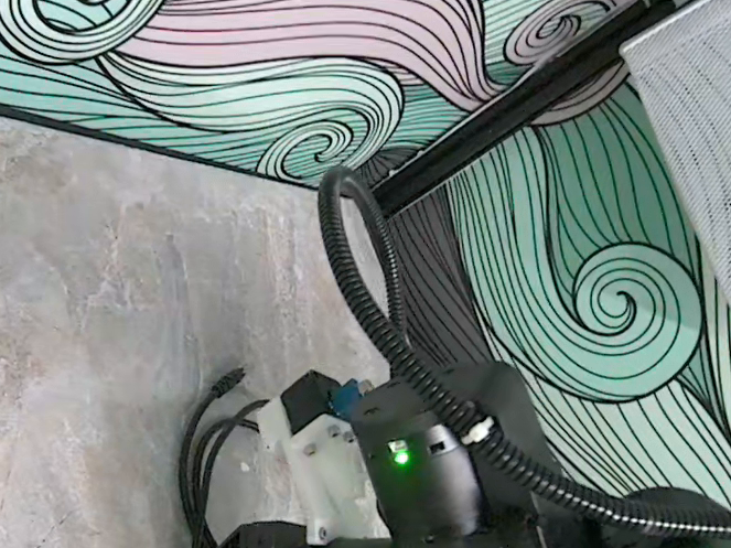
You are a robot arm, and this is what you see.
Depth of pixel (237, 340) from the viewer? (in cm) A rough figure will do. Reply in plain English. The distance from the camera to pixel (237, 340) is 58 centimeters.
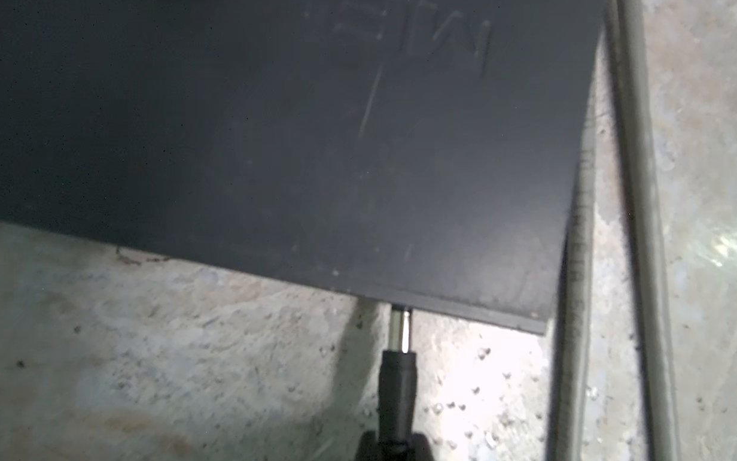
Depth of pixel (227, 20) from the viewer? (in cm) A rough figure will do. Reply in plain English. The distance from the camera to pixel (227, 20) is 8 centimeters.
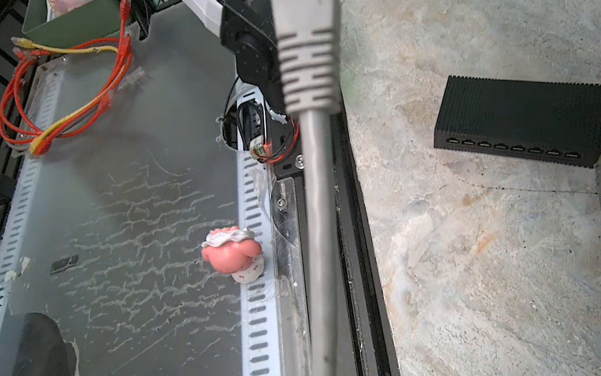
Depth of pixel (22, 223) from the viewer? (in cm) A rough figure will do. Reply in plain English. The distance from the camera to pixel (22, 223) is 55 centimeters.
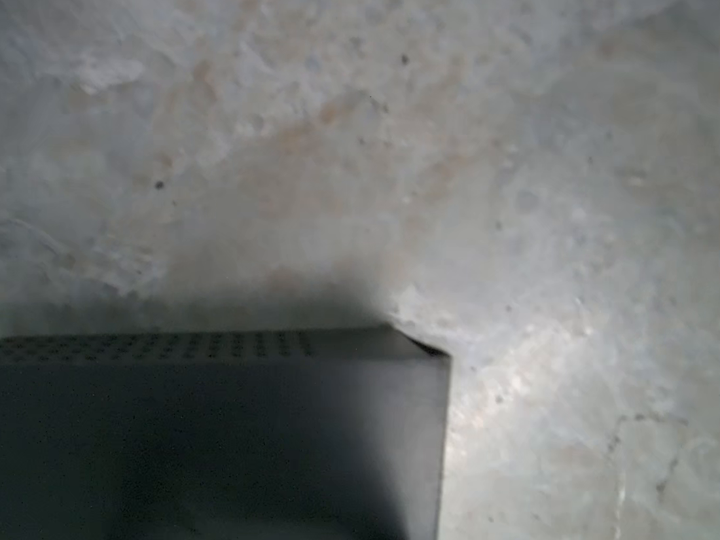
Depth of pixel (148, 516) from the viewer? (in cm) A rough figure will do. Reply in plain English. The distance from the camera to pixel (148, 516) is 8 centimeters.
